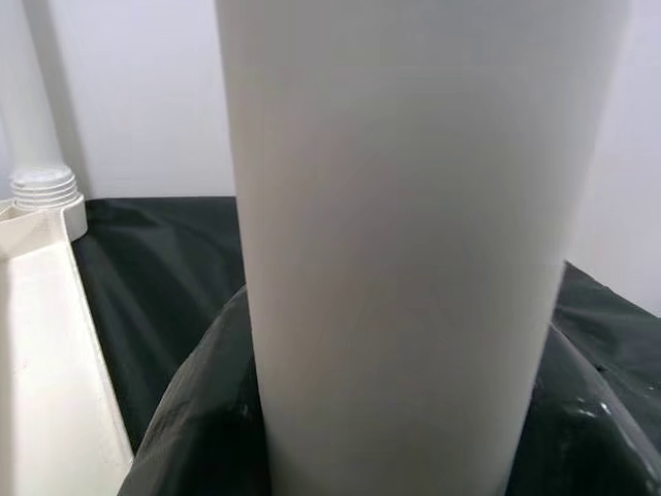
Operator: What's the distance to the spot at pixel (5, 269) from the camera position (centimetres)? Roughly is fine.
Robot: 37 cm
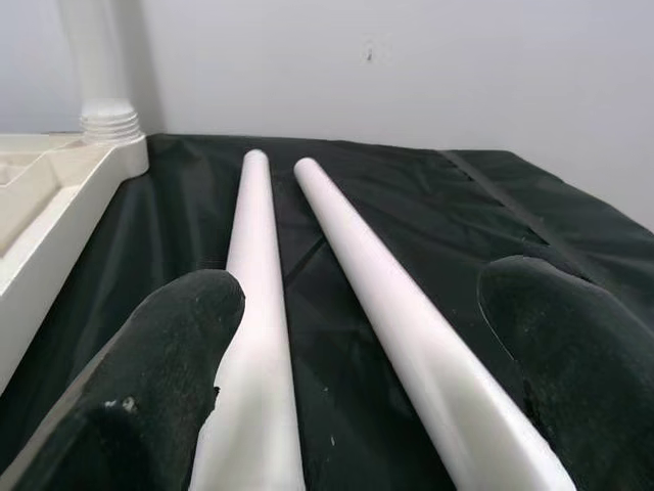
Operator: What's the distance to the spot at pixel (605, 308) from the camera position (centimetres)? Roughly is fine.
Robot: 7 cm
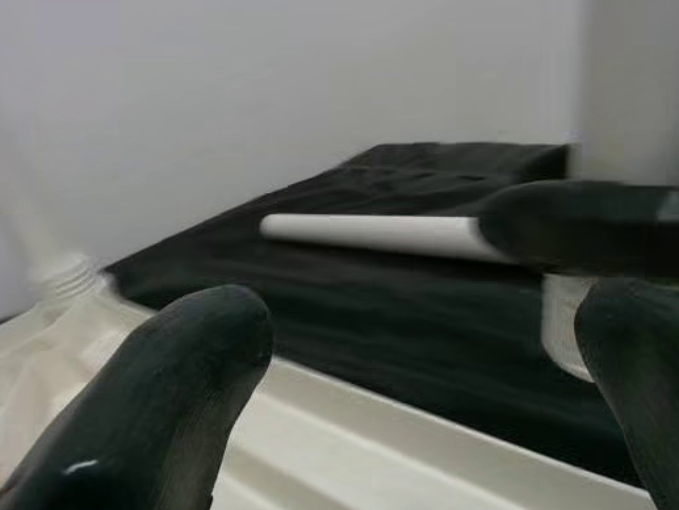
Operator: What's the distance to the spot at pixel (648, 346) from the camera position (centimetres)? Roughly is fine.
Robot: 7 cm
